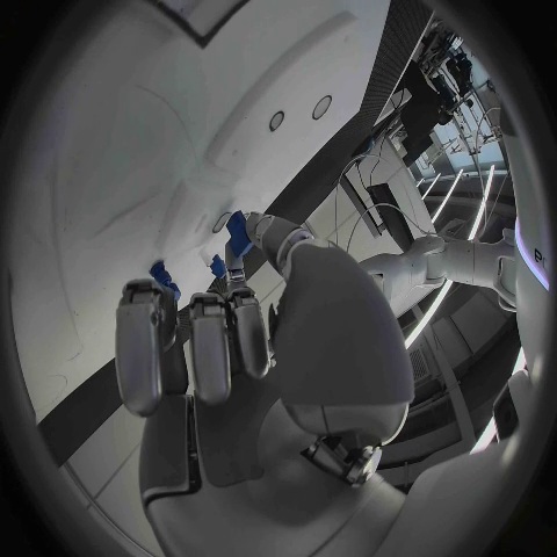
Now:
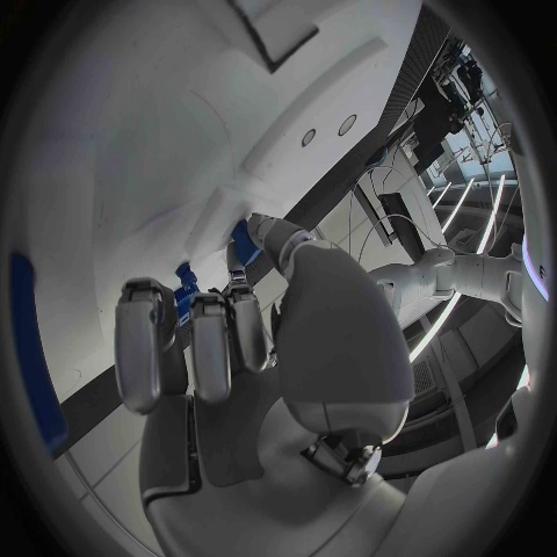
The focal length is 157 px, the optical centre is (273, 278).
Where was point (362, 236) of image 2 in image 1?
[350, 226]
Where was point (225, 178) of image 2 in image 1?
[188, 170]
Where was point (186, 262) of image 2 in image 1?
[160, 261]
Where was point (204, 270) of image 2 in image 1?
[180, 269]
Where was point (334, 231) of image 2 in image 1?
[324, 224]
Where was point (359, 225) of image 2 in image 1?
[348, 218]
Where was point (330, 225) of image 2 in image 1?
[319, 219]
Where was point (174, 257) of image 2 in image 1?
[146, 256]
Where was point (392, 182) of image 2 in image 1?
[380, 173]
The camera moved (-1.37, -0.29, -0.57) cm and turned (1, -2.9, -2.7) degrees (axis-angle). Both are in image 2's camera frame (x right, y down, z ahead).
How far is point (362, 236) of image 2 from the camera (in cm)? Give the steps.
Match in image 1: (350, 226)
Lens distortion: too large to triangulate
Depth ≈ 116.1 cm
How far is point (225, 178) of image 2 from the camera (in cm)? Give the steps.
Match in image 1: (188, 170)
Lens distortion: too large to triangulate
Depth ≈ 7.9 cm
